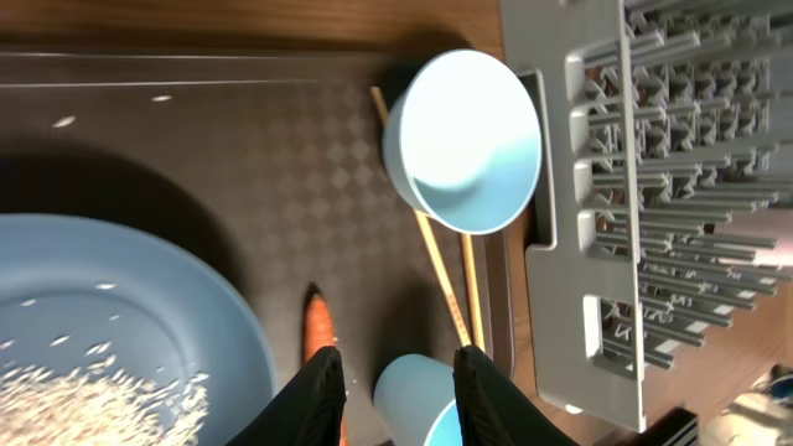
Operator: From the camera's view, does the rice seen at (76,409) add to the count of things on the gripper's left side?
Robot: yes
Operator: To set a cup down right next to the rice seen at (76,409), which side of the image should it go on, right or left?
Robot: left
